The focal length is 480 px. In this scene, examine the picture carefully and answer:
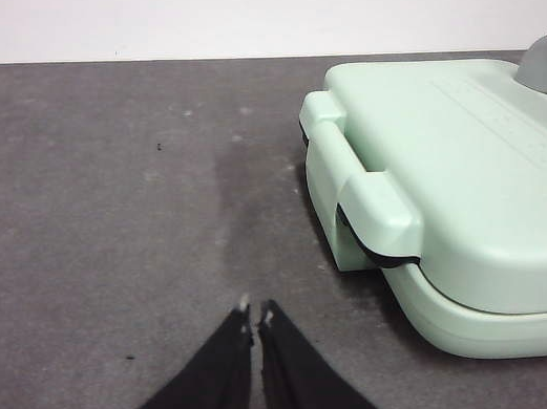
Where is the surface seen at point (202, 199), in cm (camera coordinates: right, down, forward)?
(-5.6, -0.4, 37.5)

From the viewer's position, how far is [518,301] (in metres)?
0.21

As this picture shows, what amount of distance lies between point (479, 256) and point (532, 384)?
0.09 metres

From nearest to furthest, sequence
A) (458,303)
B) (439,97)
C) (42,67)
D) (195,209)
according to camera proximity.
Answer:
1. (458,303)
2. (439,97)
3. (195,209)
4. (42,67)

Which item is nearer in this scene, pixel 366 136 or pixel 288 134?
pixel 366 136

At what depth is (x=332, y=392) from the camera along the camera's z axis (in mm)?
79

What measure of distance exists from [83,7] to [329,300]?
53.6 centimetres

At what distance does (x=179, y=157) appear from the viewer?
0.43 metres

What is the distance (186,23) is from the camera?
0.65 m

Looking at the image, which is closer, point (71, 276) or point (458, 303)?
point (458, 303)

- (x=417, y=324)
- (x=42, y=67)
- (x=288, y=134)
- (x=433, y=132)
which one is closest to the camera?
(x=417, y=324)

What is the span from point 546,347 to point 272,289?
0.14 metres

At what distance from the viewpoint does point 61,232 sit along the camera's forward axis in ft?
1.09

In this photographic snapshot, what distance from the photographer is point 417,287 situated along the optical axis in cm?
23.1

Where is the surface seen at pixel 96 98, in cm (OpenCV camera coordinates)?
(-20.5, -12.3, 54.6)

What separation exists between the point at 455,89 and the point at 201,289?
22.4 cm

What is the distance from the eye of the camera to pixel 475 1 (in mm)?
704

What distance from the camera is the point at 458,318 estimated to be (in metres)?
0.22

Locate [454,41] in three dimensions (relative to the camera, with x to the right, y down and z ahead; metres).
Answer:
(0.272, -0.247, 0.733)

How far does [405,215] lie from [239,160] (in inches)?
8.93

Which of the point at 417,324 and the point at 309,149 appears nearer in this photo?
the point at 417,324

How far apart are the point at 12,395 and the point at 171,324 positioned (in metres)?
0.08

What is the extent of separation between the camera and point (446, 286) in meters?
0.22
